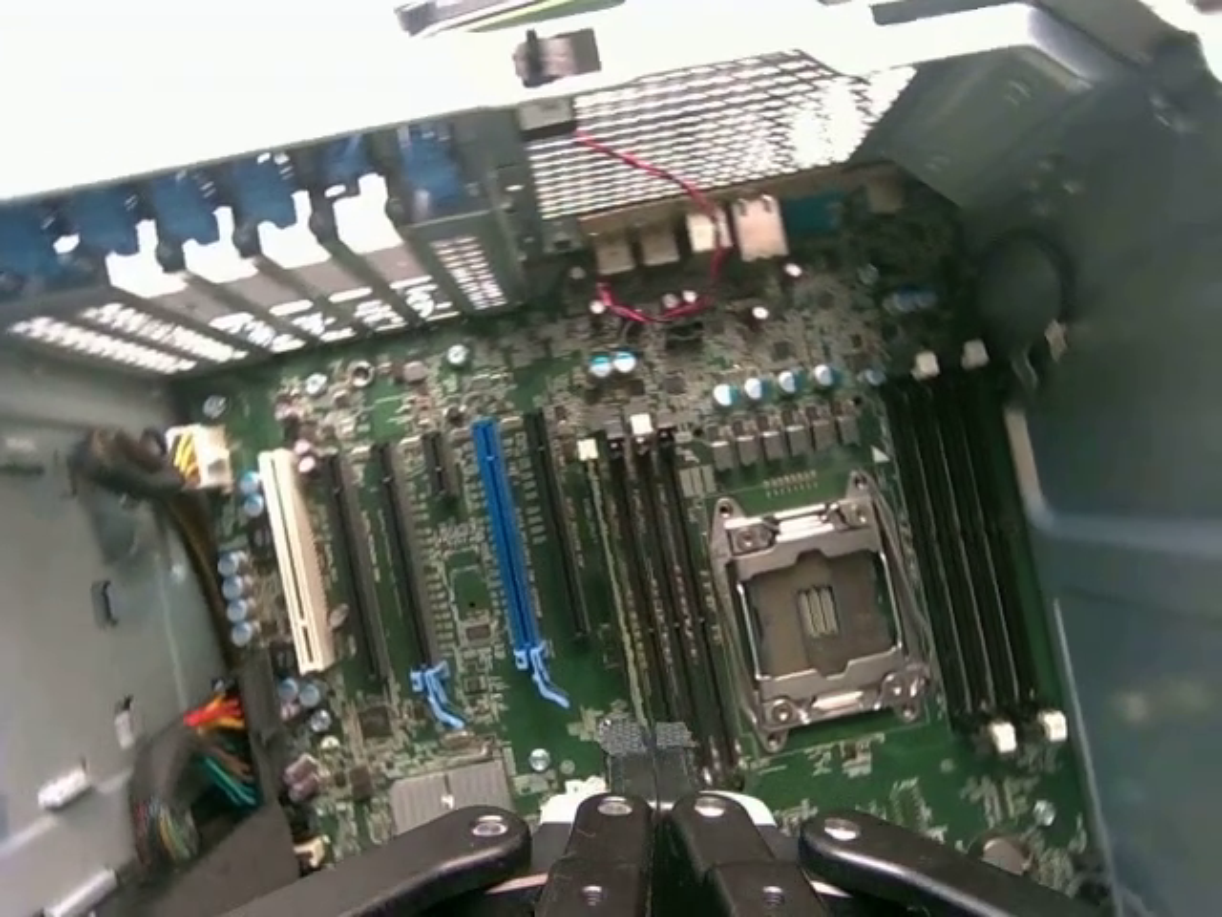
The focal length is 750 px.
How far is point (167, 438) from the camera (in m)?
0.278
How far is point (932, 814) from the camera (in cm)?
30.2
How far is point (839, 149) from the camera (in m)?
0.261
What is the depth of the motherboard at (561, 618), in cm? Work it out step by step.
Physical span ≈ 30.6 cm
Opposite edges: (276, 675), (1022, 527)
Span in pixels = √((1022 − 276)² + (675 − 527)²) = 761 px
Depth = focal length × physical span ÷ span in pixels = 750 × 30.6 ÷ 761 = 30.2 cm
